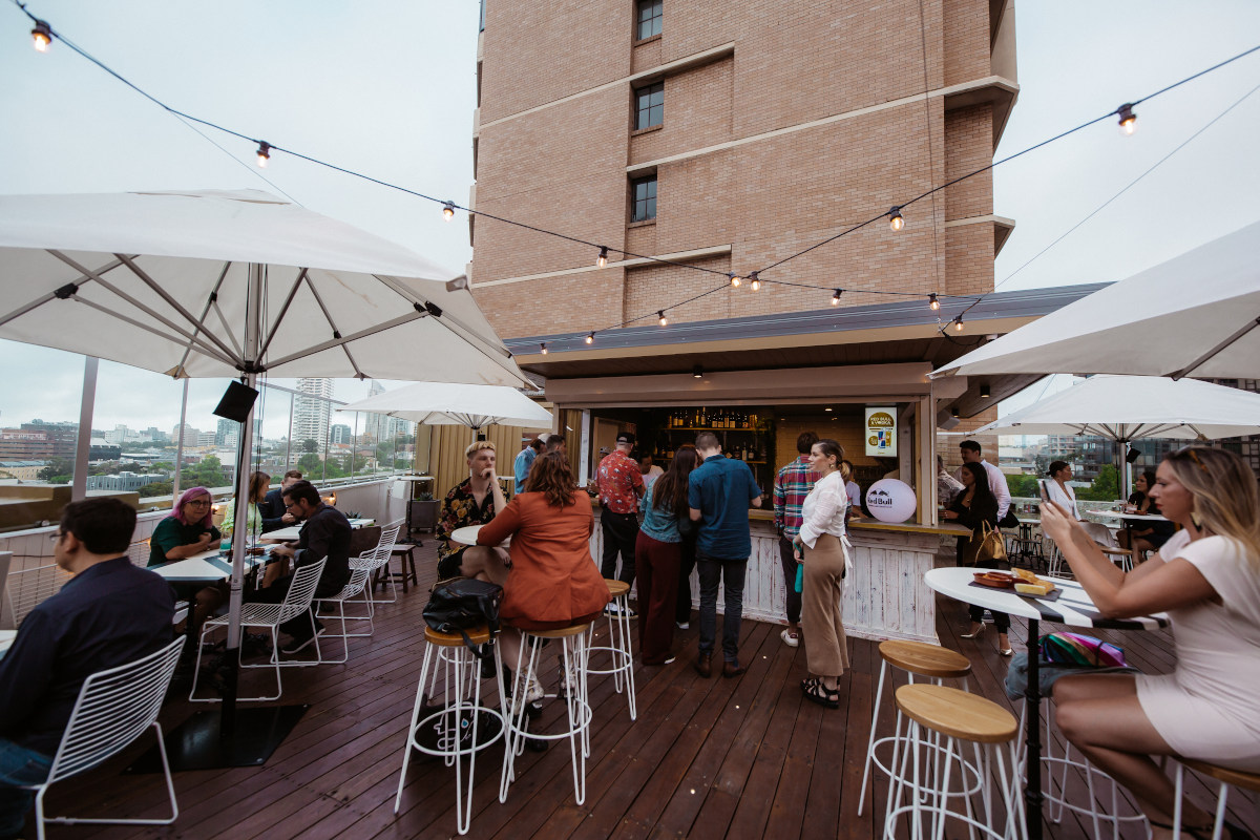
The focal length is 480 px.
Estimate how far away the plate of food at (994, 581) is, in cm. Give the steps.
Edges: (973, 577), (1015, 581)
True size ≈ 20.5 cm
Size in the image = sqrt((1015 - 973)^2 + (581 - 577)^2) = 42 px
Depth = focal length * true size / size in the image = 480 * 20.5 / 42 = 234.3 cm
